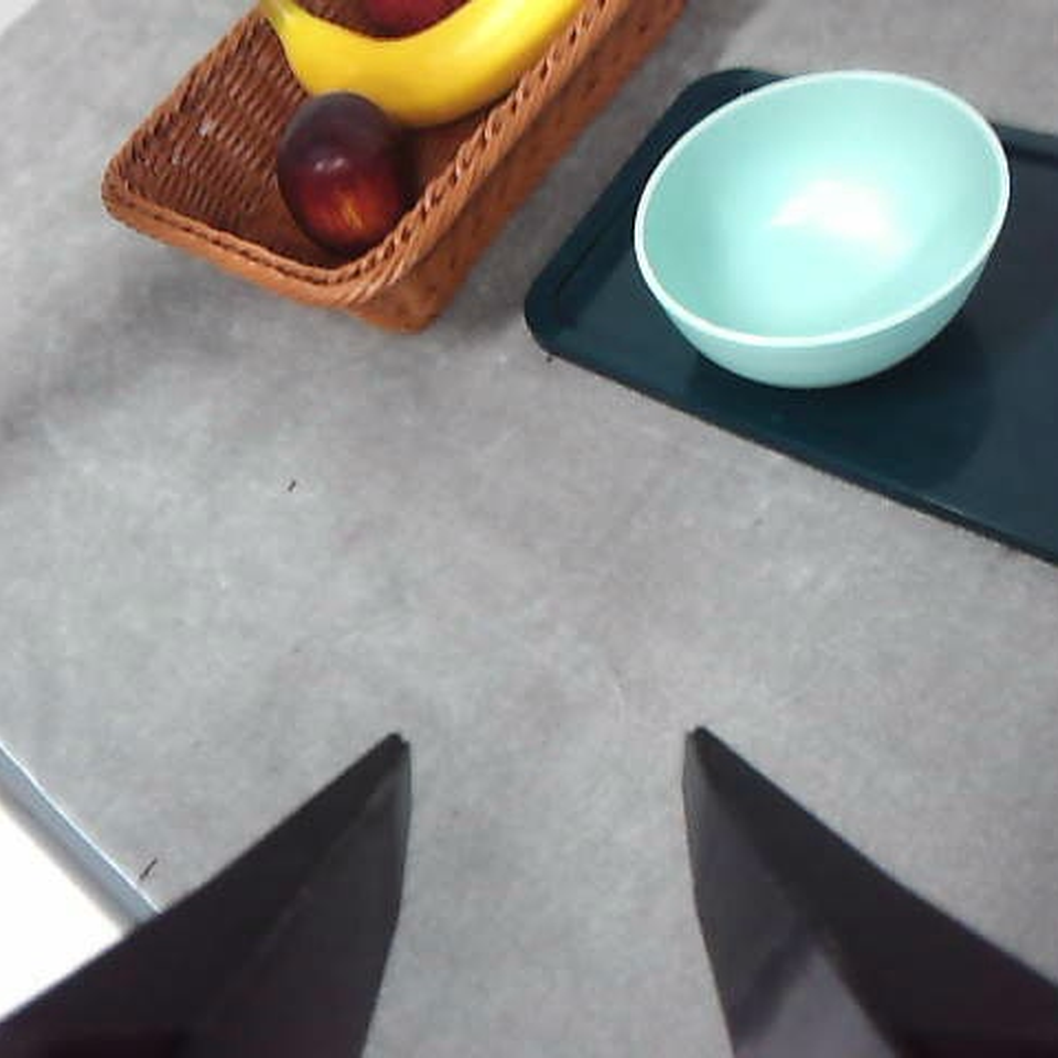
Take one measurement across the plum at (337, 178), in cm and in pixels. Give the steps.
Physical size ≈ 6.2 cm
Edges: (300, 229), (386, 114)
Size in the image = √((386 - 300)² + (229 - 114)²) = 144 px
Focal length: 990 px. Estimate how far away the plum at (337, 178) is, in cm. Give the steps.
Distance from the camera = focal length × physical size / size in the image = 990 × 6.2 / 144 = 42.6 cm
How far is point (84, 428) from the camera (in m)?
0.48
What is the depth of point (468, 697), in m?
0.35
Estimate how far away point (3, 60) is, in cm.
69.4
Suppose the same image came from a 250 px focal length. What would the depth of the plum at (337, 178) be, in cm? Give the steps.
Distance from the camera = focal length × physical size / size in the image = 250 × 6.2 / 144 = 10.8 cm
